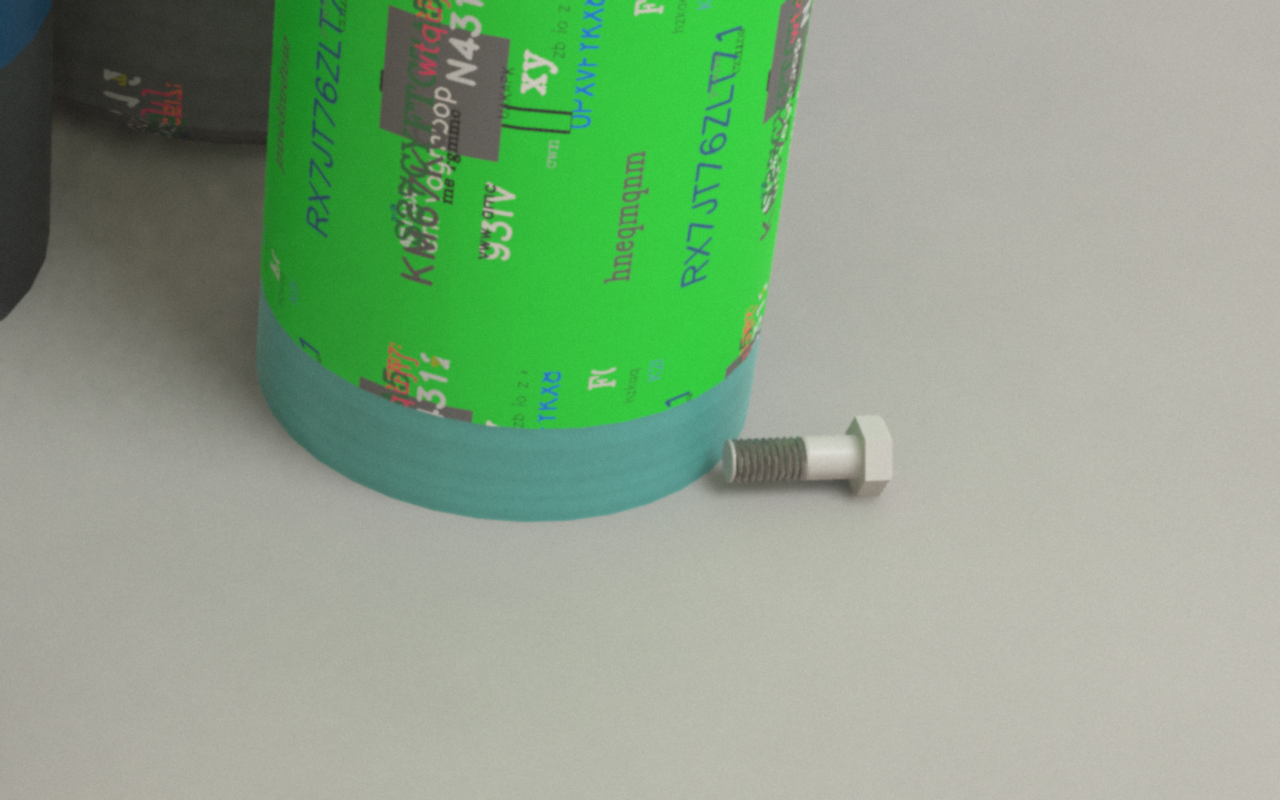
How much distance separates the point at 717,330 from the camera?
458 mm

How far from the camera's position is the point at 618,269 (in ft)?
1.44

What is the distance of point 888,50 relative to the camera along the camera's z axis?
1.880 feet

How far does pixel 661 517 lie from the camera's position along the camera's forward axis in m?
0.46

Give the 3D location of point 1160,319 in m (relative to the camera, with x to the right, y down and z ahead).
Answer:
(0.076, -0.012, 0.517)

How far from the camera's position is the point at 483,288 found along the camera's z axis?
1.442 ft

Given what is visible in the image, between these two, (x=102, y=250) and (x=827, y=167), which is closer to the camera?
(x=102, y=250)

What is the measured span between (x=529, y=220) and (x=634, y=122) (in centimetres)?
1.8

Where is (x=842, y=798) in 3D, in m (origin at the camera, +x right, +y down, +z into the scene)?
(0.024, 0.047, 0.423)

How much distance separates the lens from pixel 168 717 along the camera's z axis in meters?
0.42

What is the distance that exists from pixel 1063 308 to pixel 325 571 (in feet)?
0.42

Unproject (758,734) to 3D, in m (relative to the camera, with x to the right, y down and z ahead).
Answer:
(0.014, 0.041, 0.431)

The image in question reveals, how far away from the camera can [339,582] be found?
446 mm

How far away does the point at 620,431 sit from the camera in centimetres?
45.6

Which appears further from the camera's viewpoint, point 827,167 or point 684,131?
point 827,167

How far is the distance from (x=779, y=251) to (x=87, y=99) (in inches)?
4.08

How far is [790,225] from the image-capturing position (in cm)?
52.6

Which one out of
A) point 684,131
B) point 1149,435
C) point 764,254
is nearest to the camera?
point 684,131

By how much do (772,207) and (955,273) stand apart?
69 millimetres

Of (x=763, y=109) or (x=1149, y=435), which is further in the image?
(x=1149, y=435)

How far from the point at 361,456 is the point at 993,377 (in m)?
0.10

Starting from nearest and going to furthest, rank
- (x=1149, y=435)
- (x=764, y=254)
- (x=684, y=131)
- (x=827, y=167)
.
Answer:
(x=684, y=131) → (x=764, y=254) → (x=1149, y=435) → (x=827, y=167)

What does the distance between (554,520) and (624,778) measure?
0.05 meters
